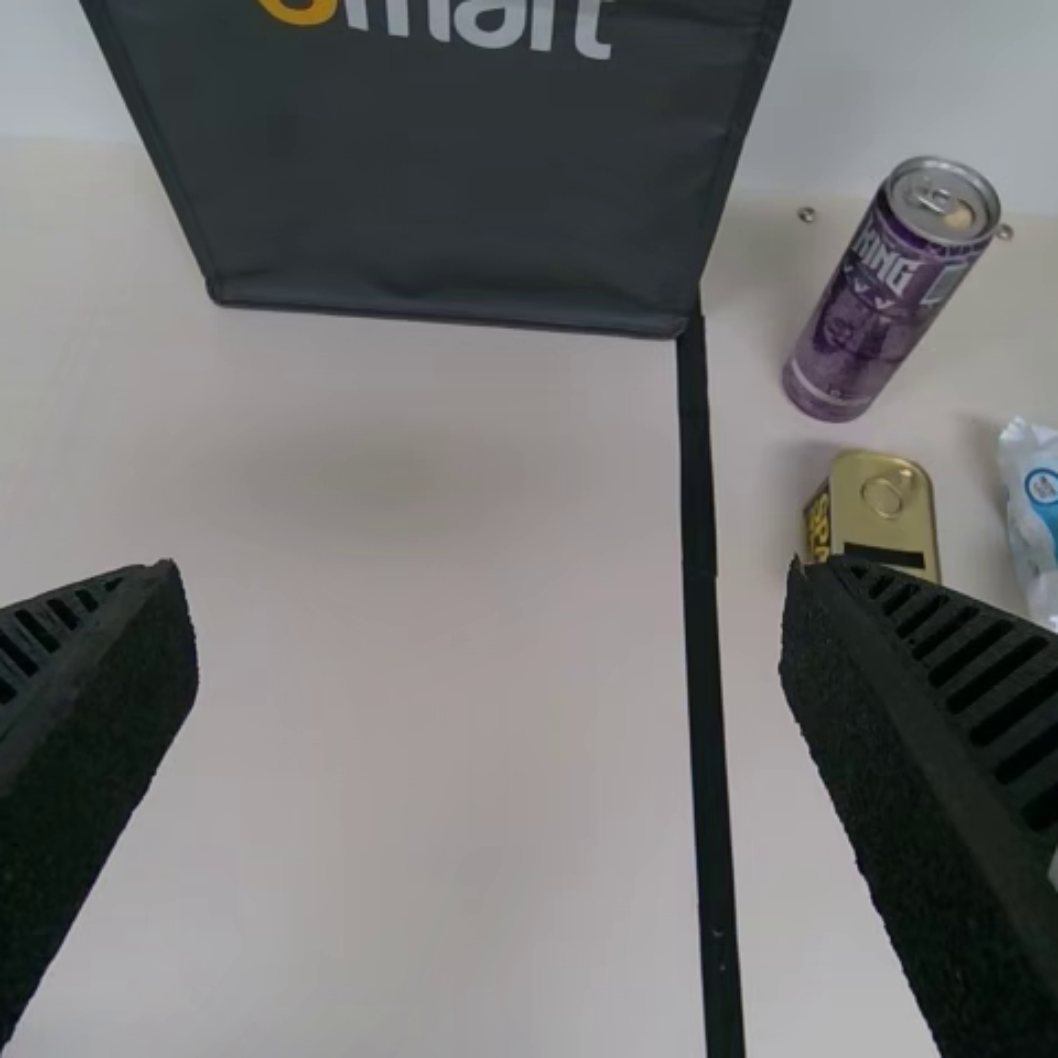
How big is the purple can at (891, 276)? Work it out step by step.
True size ~ 15.5 cm
Edge pixels: (798, 406), (969, 168)
Size in the image = sqrt((969 - 798)**2 + (406 - 168)**2) = 293 px
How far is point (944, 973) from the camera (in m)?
0.071
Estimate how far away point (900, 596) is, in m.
0.102
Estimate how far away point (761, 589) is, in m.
0.471
